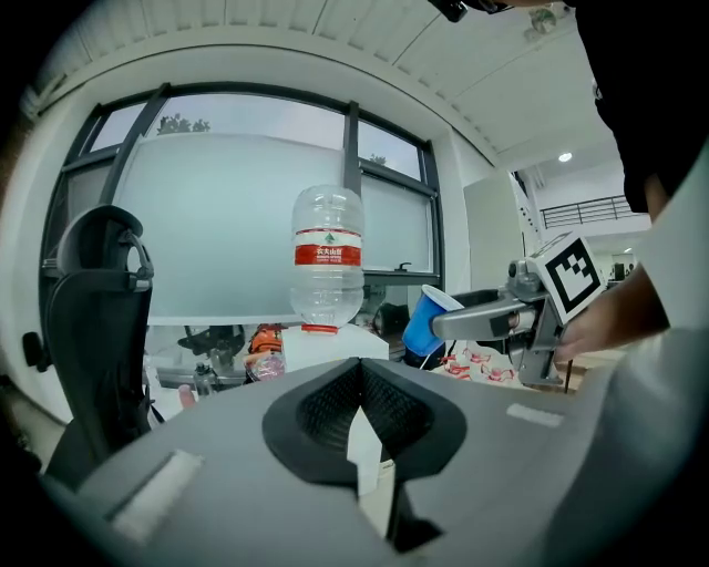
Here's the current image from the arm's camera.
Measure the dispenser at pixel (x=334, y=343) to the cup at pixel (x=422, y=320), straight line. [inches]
12.1 inches.
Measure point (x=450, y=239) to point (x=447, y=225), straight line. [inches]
5.5 inches.
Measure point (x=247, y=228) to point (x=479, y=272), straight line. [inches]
61.8 inches.
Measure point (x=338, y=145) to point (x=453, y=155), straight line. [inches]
41.7 inches.
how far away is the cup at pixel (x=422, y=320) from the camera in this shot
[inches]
7.3 inches.
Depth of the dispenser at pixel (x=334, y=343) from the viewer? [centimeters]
43.2 centimeters.
